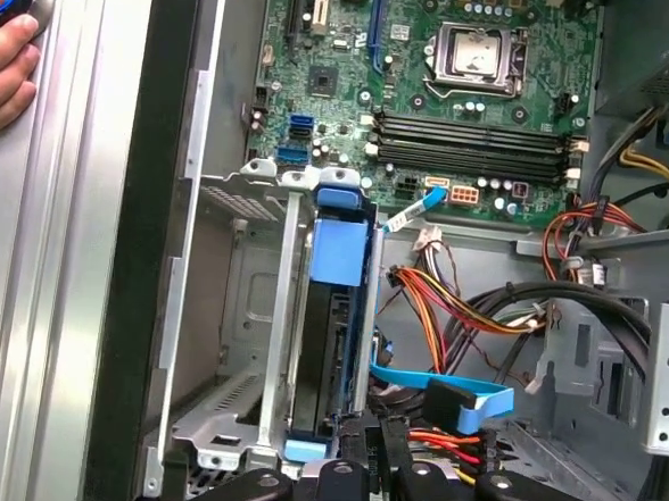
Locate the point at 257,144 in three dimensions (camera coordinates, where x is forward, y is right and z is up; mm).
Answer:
(342, -58, 79)

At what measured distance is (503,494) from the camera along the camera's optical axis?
103 millimetres

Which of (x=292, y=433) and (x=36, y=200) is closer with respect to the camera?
(x=292, y=433)

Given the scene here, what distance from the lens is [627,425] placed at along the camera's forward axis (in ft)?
0.802

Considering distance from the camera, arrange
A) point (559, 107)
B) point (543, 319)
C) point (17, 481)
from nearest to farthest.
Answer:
point (543, 319) → point (559, 107) → point (17, 481)

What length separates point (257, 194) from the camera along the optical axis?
235 mm

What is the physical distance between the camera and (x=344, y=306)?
0.195 metres

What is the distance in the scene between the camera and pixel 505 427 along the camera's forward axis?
327mm

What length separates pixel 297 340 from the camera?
0.646 feet

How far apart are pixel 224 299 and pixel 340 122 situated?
0.524ft

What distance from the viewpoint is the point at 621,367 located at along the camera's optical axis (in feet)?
1.069

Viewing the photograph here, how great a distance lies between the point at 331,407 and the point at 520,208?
8.73 inches

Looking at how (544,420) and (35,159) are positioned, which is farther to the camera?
(35,159)

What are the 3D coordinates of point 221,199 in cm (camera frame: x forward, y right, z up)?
(26.2, -6.5, 2.9)

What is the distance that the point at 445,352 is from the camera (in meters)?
0.279

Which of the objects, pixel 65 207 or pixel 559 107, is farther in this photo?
pixel 65 207

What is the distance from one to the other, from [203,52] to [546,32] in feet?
0.910

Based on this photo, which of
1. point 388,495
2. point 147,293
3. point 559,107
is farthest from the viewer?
point 559,107

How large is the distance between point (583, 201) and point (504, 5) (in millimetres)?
161

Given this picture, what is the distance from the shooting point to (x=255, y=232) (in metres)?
0.353

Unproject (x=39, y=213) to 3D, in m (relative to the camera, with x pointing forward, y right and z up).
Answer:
(0.363, -0.237, 0.030)

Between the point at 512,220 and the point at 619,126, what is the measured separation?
0.114m

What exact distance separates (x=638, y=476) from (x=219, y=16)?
0.999 feet
